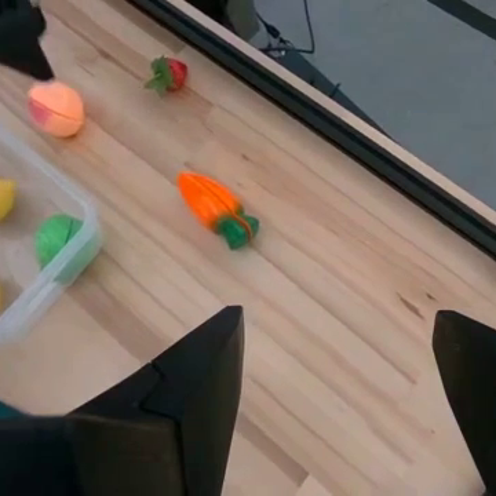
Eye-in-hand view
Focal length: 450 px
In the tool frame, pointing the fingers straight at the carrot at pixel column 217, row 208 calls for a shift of 7.7 cm left and 4.9 cm down.
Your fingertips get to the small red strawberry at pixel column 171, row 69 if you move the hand 13.3 cm left, 6.9 cm up and 39.5 cm forward.
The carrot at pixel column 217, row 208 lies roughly 30.8 cm from the fingertips.
